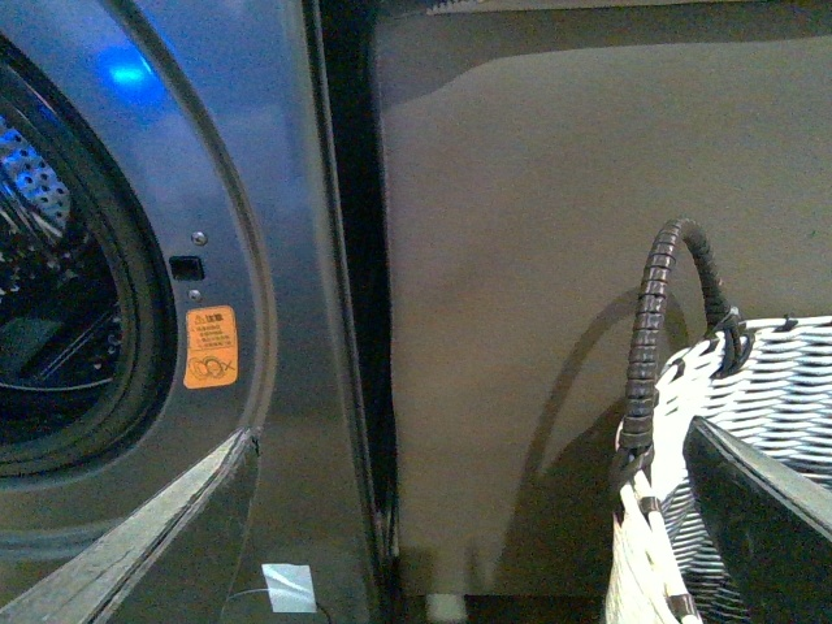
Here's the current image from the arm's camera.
Suppose a fan blew on the dark wrapped handle at pixel column 650, row 338 from the side that faces the centre of the picture. Which way would it get pushed, left or right? Return JSON.

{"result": "right"}

Which word, left or right, makes 'the dark wrapped handle at pixel column 650, row 338 is not to the ___ of the gripper' false from the camera's view? Return JSON.

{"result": "right"}

